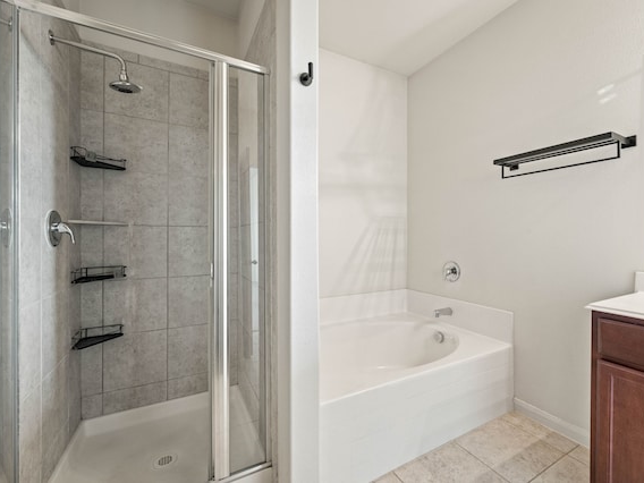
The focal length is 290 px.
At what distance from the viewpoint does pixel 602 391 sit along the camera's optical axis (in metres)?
1.06

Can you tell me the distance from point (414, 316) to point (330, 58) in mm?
2211

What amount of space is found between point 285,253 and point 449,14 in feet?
6.37

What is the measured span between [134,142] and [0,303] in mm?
1246

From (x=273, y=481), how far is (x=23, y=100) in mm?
1868

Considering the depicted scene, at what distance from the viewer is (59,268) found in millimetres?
1474

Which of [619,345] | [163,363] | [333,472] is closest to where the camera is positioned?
[619,345]

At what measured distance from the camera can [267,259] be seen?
1.40 m

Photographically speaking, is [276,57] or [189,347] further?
[189,347]

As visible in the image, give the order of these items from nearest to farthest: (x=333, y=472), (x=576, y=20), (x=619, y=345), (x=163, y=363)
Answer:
1. (x=619, y=345)
2. (x=333, y=472)
3. (x=576, y=20)
4. (x=163, y=363)

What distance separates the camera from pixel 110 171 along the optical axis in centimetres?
183

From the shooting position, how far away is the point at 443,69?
2.26m

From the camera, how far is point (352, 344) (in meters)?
2.18

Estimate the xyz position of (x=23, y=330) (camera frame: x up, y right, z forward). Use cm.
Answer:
(-34, -113, 114)

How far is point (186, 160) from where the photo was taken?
1985 millimetres

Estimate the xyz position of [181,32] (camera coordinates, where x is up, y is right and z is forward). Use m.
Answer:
(1.49, -0.99, 2.10)

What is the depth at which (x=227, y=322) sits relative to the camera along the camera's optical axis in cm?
131

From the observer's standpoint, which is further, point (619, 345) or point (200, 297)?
point (200, 297)

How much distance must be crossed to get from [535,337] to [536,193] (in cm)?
87

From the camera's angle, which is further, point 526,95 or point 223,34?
point 223,34

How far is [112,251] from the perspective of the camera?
1855 millimetres

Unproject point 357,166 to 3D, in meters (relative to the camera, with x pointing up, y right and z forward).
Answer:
(0.63, 0.30, 2.40)

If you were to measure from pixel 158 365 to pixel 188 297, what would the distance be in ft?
1.57
